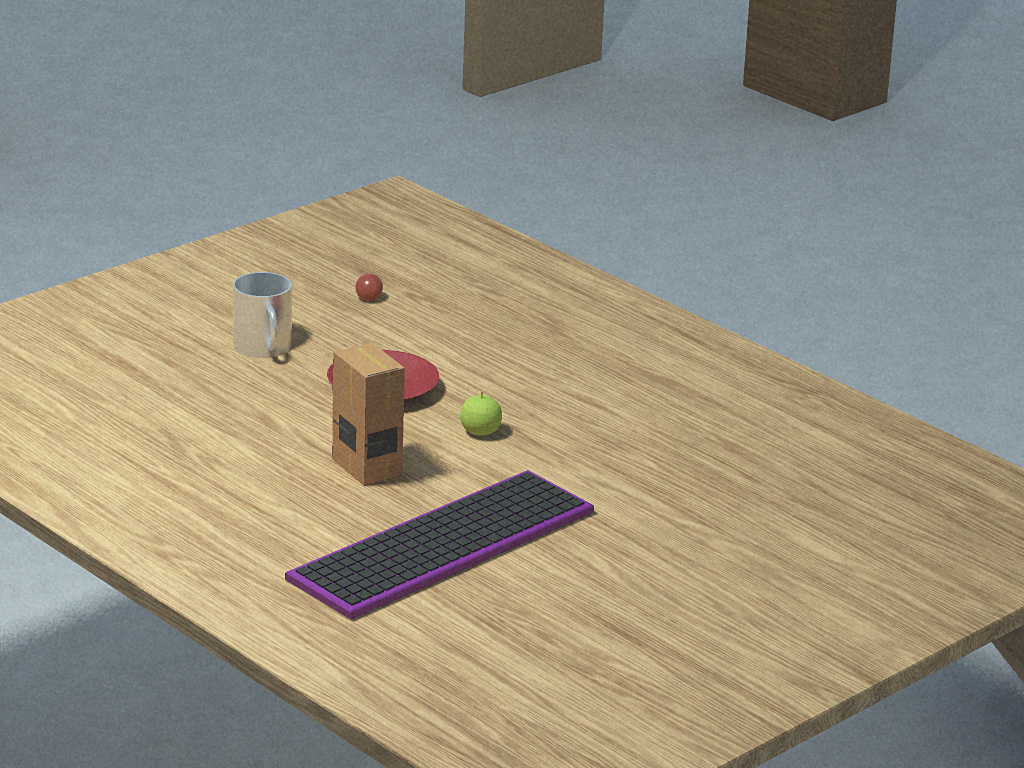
What's the distance to the ball at (369, 287) from the camera position, in m? Digits only.
4.70
Estimate how far from the lens the keyboard at (438, 544) is. [m] Digits only.
4.03
How far into the scene is the mug at (262, 314), counting from the camera, in m? Digits only.
4.51
How far from the camera would you say the box at (368, 413) is, in m? Digits only.
4.16
From this vantage point, how far off is point (48, 722), in m? Digits only.
5.05
